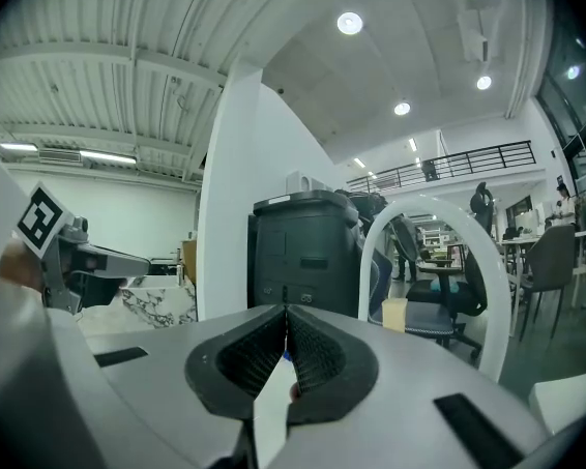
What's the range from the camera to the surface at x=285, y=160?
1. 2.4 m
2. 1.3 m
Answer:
1
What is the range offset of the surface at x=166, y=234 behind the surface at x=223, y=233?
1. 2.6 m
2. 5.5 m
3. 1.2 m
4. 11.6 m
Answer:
1
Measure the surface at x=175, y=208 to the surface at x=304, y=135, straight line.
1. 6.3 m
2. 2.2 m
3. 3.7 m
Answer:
3
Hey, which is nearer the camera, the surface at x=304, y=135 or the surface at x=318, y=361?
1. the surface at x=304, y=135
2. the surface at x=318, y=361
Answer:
2
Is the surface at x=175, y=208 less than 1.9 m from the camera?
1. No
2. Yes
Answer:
1
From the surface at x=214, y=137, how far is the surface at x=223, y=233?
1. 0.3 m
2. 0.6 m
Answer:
2
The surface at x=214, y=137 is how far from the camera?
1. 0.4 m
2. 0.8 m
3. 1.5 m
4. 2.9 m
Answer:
2
